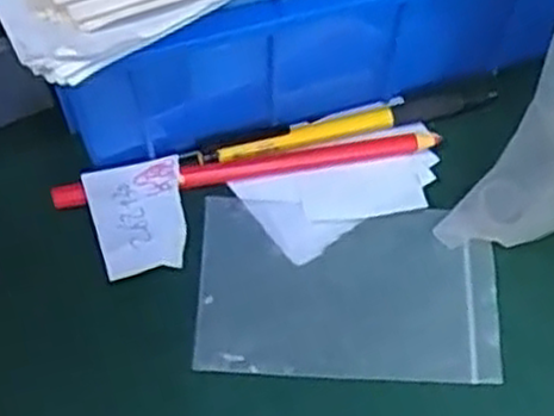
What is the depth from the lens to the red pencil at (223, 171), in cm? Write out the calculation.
Edge pixels: (50, 199), (441, 138)
Physical size across the view ≈ 17.5 cm
Size in pixels = √((441 - 50)² + (199 - 138)²) = 396 px
Focal length ≈ 860 px
Depth = focal length × physical size / size in pixels = 860 × 17.5 / 396 = 38.0 cm
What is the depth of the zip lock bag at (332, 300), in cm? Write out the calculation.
Edge pixels: (199, 283), (498, 300)
Physical size across the view ≈ 12.6 cm
Size in pixels = √((498 - 199)² + (300 - 283)²) = 299 px
Depth = focal length × physical size / size in pixels = 860 × 12.6 / 299 = 36.2 cm
